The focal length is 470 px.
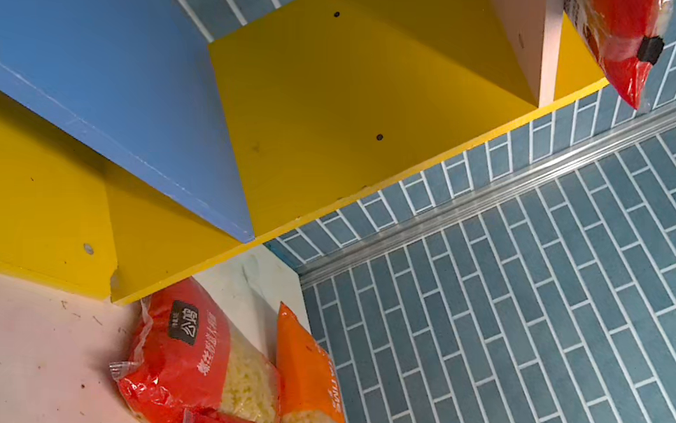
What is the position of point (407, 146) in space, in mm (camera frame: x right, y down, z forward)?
(61, -47, 403)

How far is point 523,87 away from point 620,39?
0.496ft

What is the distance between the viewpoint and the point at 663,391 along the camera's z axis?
2.122ft

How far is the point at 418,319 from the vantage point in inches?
34.21

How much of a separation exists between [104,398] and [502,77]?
40.1 centimetres

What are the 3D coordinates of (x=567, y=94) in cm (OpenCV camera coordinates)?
(18.6, -8.6, 36.9)

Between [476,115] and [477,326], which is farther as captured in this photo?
[477,326]

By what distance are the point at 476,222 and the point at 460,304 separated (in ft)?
0.538

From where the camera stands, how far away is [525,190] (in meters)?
0.905

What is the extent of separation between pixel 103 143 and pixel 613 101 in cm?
81.9

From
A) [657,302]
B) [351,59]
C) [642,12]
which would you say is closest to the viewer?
[642,12]

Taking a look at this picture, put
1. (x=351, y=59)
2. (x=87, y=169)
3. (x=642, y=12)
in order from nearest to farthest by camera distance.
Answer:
(x=642, y=12) → (x=351, y=59) → (x=87, y=169)

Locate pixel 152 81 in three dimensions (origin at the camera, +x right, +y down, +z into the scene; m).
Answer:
(-0.121, -0.078, 0.371)

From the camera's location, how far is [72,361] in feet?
1.268

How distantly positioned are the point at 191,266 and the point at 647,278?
2.402ft

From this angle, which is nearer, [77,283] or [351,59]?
[77,283]

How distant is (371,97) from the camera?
43.1 cm

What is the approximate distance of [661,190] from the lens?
797mm

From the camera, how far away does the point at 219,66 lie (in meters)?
0.503

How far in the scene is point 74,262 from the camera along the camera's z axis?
42.0 cm

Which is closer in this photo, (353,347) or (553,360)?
(553,360)

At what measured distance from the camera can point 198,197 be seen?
360 mm

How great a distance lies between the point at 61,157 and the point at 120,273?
0.332 feet
